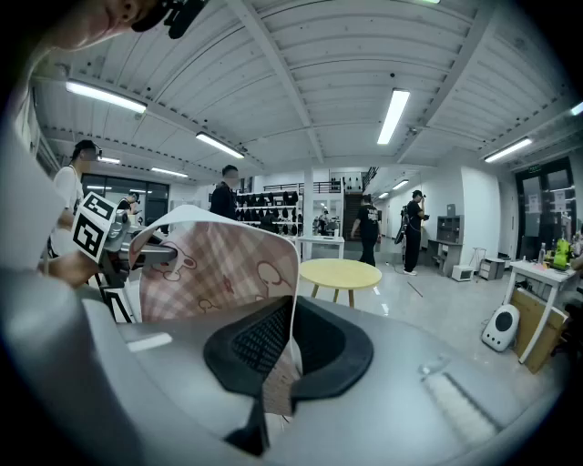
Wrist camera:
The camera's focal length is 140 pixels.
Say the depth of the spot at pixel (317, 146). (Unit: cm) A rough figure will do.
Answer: 278 cm
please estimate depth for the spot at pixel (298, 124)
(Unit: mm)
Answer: 2264 mm
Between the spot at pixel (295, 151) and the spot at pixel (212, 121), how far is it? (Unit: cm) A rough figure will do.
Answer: 214 cm
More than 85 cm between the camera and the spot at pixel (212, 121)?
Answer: yes
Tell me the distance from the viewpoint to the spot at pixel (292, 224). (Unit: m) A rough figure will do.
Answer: 3.50 m
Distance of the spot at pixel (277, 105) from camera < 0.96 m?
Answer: no
